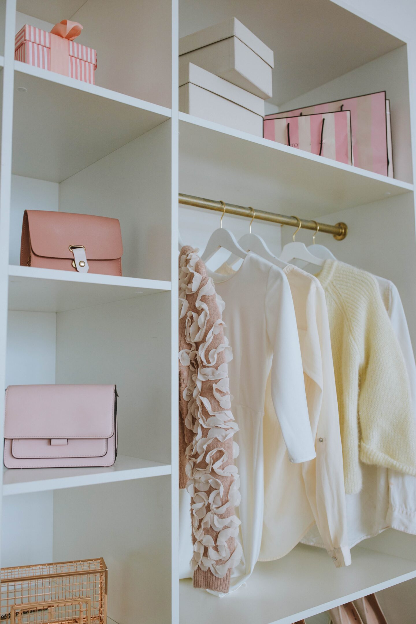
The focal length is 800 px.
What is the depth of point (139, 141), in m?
1.431
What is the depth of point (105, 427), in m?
1.300
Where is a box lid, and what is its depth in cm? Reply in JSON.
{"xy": [225, 33], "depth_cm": 150.1}
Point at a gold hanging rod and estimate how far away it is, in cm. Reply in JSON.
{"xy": [264, 215], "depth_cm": 177.1}
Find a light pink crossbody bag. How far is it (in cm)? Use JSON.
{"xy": [60, 425], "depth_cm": 129.4}
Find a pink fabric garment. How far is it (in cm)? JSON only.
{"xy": [206, 426], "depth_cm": 138.3}
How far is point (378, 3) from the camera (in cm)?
216.7
